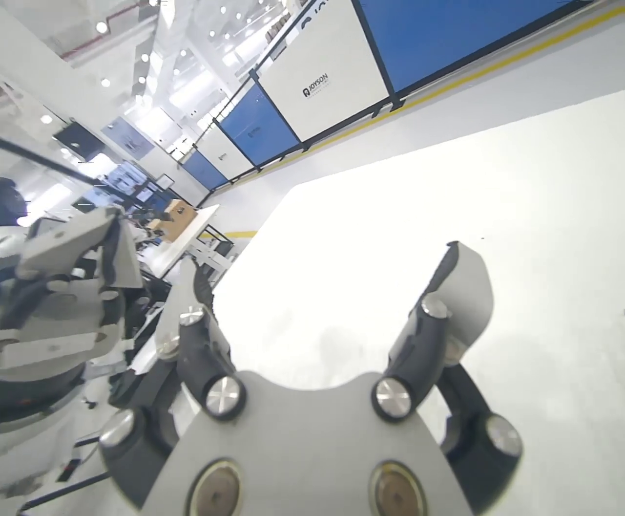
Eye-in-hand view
how far away is the spot at pixel (361, 268) from the camera in this shot -> 13.1 inches
How far is the spot at pixel (244, 181) from the spot at pixel (276, 227)? -> 133.7 inches
Which one is closer up, the spot at pixel (519, 400) or the spot at pixel (496, 137)? -> the spot at pixel (519, 400)
